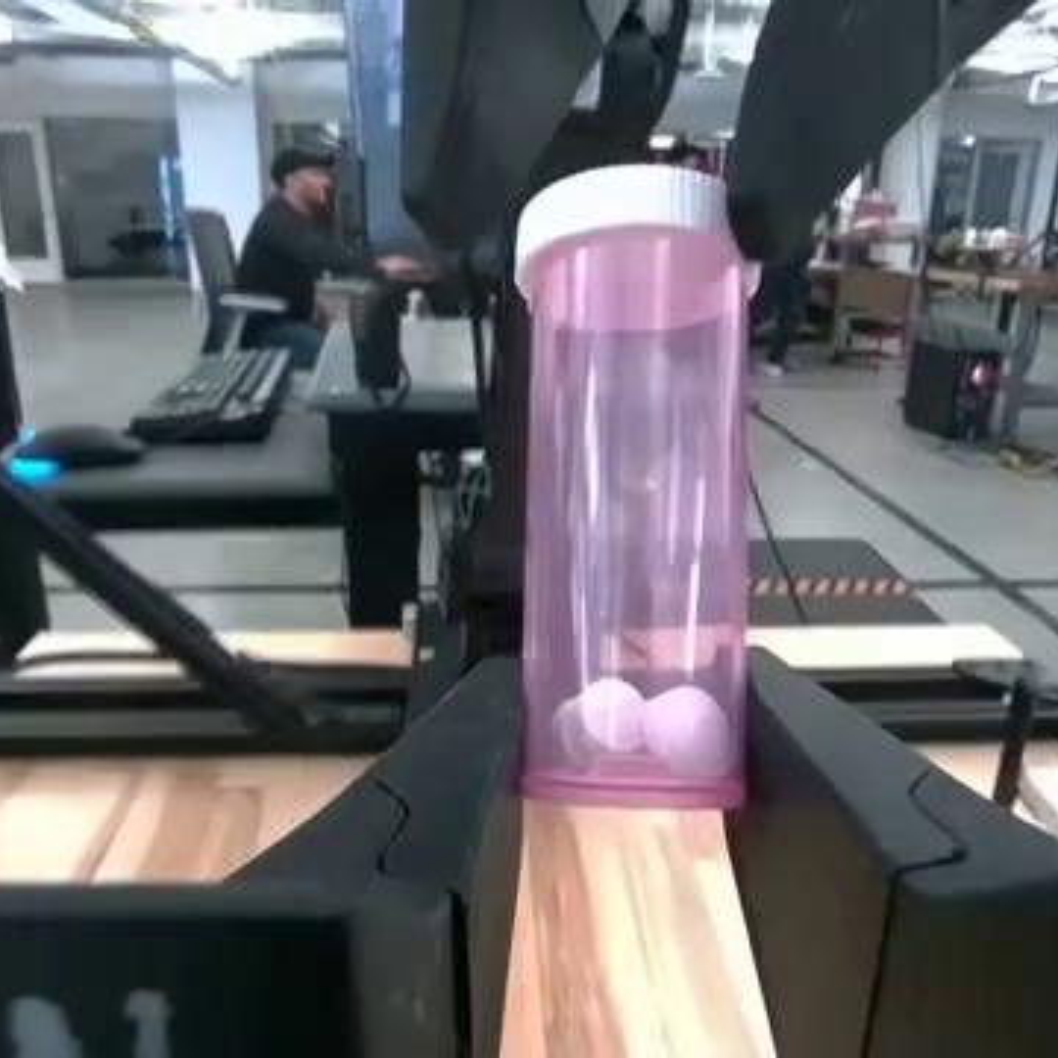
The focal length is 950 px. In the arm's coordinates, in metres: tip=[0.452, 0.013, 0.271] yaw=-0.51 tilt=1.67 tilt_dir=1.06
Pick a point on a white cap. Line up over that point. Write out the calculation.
White cap: at (618, 195)
Going straight down, the gripper lands at: (611, 694)
Error right in the image ≈ 0.000 m
Error up in the image ≈ 0.001 m
Image right, in the arm's axes = (cos(yaw), sin(yaw)) = (cos(-0.51), sin(-0.51)) = (0.873, -0.488)
Image up, in the arm's axes = (-sin(yaw), cos(yaw)) = (0.488, 0.873)
Move = error right × image right + error up × image up = 0.000 × (0.873, -0.488) + 0.001 × (0.488, 0.873) = (0.000, 0.001) m
New position = tip + move = (0.452, 0.013) + (0.000, 0.001) = (0.452, 0.014) m
Length of the move = √(0.000² + 0.001²) = 0.001 m
Lined up before moving (within 0.02 m)? 0.001 < 0.02, so yes
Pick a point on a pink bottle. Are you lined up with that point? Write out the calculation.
Pink bottle: at (633, 268)
Going straight down, the gripper lands at: (611, 694)
Error right in the image ≈ 0.001 m
Error up in the image ≈ -0.002 m
Image right, in the arm's axes = (cos(yaw), sin(yaw)) = (cos(-0.51), sin(-0.51)) = (0.873, -0.488)
Image up, in the arm's axes = (-sin(yaw), cos(yaw)) = (0.488, 0.873)
Move = error right × image right + error up × image up = 0.001 × (0.873, -0.488) + (-0.002) × (0.488, 0.873) = (0.000, -0.002) m
New position = tip + move = (0.452, 0.013) + (0.000, -0.002) = (0.452, 0.011) m
Length of the move = √(0.000² + (-0.002)²) = 0.002 m
Lined up (within 0.02 m)? 0.002 < 0.02, so yes
